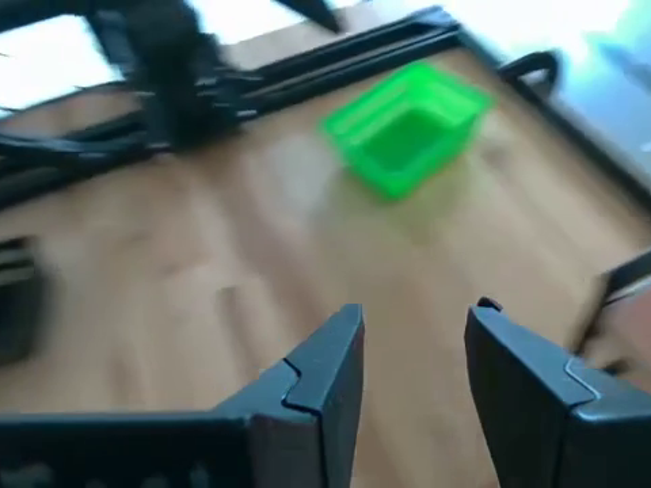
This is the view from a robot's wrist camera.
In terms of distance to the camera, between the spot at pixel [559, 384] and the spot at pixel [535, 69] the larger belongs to the spot at pixel [535, 69].
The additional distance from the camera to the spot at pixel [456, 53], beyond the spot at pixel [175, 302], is 17 centimeters.
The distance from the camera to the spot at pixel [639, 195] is 42 centimeters.
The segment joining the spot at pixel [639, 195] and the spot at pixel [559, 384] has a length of 47 centimeters.
